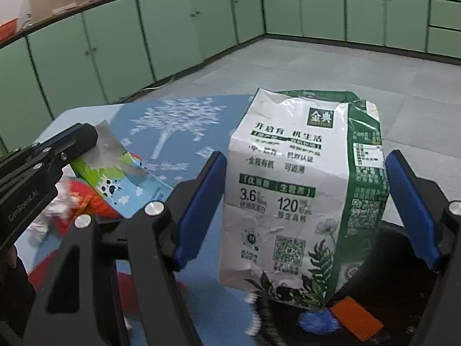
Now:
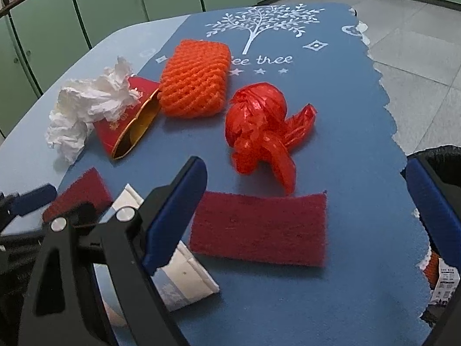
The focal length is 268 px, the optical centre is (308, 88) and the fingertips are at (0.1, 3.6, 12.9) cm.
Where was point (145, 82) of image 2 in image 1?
[82, 186]
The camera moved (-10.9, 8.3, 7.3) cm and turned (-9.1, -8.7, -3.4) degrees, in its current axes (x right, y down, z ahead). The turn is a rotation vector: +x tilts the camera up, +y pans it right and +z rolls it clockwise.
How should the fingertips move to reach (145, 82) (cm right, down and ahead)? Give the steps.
Match in image 1: (82, 186)
Lens distortion: too large to triangulate
Depth ≈ 25.1 cm
Right of the camera ≈ -17.5 cm
Down from the camera ≈ -0.7 cm
Offset = (right, down, depth) - fingertips = (-17.5, -0.7, 25.1) - (0.1, 3.6, 12.9) = (-17.6, -4.3, 12.2) cm
Between the fingers? no
